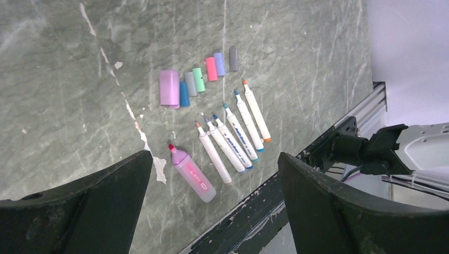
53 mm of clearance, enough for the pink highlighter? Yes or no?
yes

